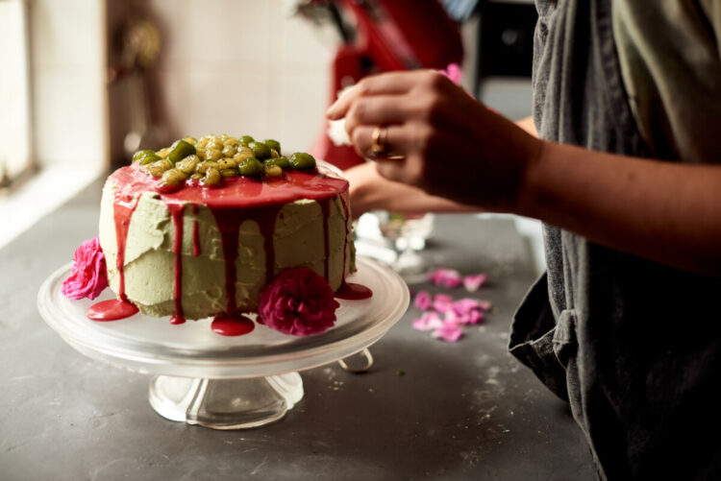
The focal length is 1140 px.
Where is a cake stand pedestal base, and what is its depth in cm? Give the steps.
Pixel: (225, 399)
Opposite edges: (148, 399), (302, 397)
Span in the image = √((302 - 148)² + (399 - 397)²) = 154 px
True span ≈ 13.0 cm
Distance = focal length × true span / span in the image = 1140 × 13.0 / 154 = 96.2 cm
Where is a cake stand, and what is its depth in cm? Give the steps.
Pixel: (222, 360)
Opposite edges: (75, 348), (404, 311)
Span in the image = √((404 - 75)² + (348 - 311)²) = 331 px
True span ≈ 26.0 cm
Distance = focal length × true span / span in the image = 1140 × 26.0 / 331 = 89.5 cm
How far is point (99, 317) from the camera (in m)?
0.901
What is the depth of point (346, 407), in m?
0.980
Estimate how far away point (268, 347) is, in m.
0.864
